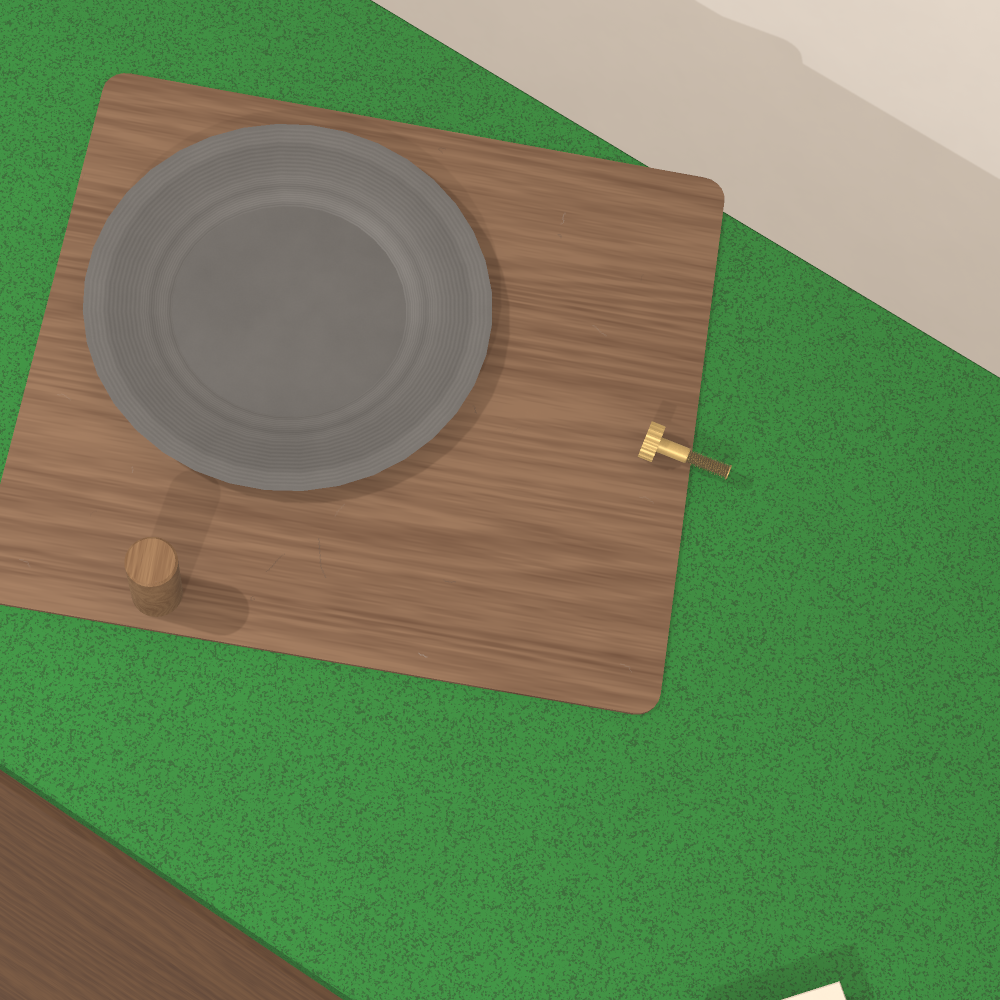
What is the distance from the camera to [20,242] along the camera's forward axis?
4.428ft

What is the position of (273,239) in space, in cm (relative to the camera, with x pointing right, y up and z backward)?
(-14.5, 16.7, -135.9)

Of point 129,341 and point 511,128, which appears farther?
point 511,128

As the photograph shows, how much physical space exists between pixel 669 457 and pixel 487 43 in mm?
702

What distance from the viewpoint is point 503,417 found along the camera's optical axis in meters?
1.333

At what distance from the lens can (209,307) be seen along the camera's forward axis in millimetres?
1338

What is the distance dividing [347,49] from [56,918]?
0.905 metres

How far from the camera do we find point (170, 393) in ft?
4.289

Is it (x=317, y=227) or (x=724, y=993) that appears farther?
(x=317, y=227)

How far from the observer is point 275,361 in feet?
4.358

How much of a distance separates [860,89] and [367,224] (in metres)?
0.490

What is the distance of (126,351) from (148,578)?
6.76 inches

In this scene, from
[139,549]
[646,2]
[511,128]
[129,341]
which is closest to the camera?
[139,549]

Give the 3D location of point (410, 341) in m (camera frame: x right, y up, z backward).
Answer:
(-0.056, 0.100, -1.340)

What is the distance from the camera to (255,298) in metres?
1.343

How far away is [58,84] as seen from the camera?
1.393 meters

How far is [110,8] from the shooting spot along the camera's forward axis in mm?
1417

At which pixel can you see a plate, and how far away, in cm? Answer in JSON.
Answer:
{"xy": [287, 307], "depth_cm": 134.2}
